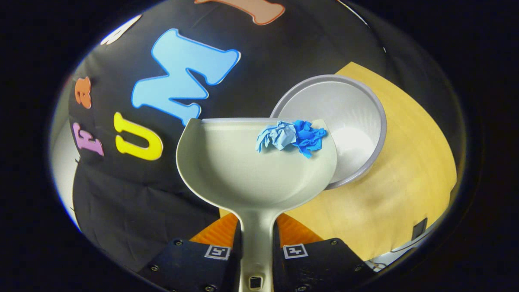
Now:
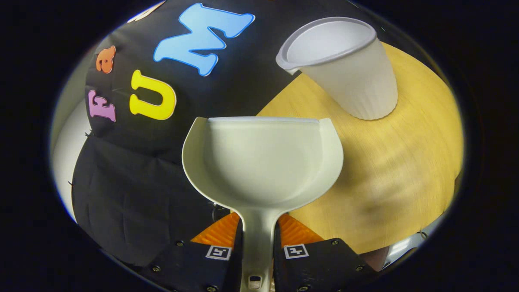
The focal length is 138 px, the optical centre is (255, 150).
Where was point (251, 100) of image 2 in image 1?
hidden
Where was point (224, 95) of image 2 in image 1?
hidden
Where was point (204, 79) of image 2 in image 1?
hidden
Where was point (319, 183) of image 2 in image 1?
moved
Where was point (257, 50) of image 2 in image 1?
[235, 102]
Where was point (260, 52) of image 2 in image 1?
[238, 104]
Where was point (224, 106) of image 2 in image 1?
hidden
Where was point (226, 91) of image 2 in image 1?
hidden
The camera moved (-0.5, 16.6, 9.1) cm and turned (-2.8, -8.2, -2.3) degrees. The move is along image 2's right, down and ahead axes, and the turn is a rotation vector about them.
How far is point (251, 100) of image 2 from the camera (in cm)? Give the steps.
In image 1: hidden, so can't triangulate
Depth by eye ≈ 52.3 cm
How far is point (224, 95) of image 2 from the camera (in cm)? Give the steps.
In image 1: hidden, so can't triangulate
Depth by eye ≈ 48.4 cm
